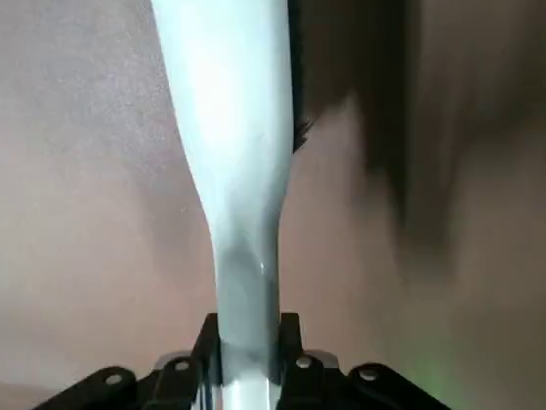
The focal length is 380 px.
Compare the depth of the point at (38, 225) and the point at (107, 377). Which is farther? The point at (38, 225)
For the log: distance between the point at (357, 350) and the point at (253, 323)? ~17.9cm
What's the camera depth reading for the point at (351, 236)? ~21.7cm
